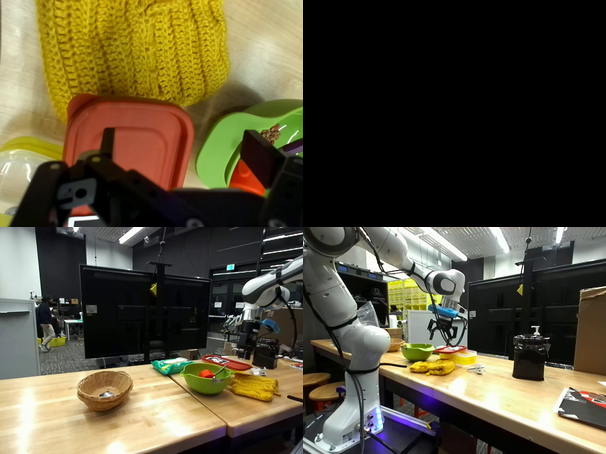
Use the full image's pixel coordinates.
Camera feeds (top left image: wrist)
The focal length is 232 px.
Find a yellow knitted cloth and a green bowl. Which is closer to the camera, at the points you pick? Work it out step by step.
Yellow knitted cloth: pixel (134, 50), depth ≈ 22.6 cm
Green bowl: pixel (214, 157), depth ≈ 25.7 cm
Compare the depths: 22.6 < 25.7
Answer: yellow knitted cloth
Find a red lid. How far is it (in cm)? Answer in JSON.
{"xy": [144, 144], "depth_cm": 21.4}
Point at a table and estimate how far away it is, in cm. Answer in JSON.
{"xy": [267, 57], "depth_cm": 31.1}
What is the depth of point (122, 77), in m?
0.227
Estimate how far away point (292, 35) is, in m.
0.311
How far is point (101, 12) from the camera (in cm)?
20.7
